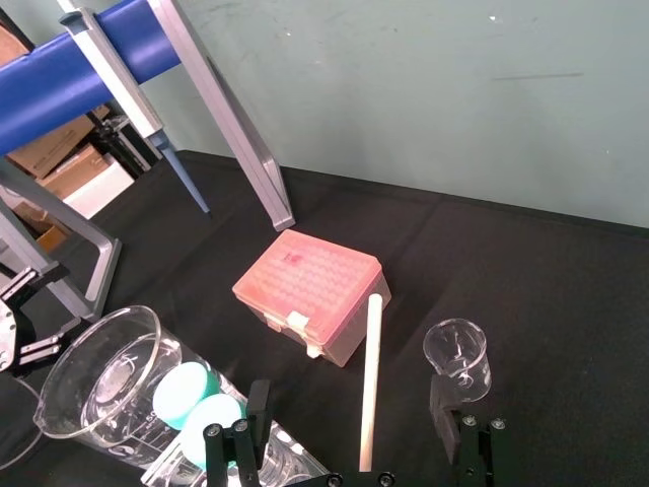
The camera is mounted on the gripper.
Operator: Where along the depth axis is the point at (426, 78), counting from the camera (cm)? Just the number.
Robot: 66.2
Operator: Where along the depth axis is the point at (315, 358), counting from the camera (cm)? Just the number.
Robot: 34.9
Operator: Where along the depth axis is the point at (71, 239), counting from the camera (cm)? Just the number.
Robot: 72.2
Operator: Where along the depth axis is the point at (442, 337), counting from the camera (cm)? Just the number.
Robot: 27.1
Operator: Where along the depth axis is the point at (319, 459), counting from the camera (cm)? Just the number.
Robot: 28.9
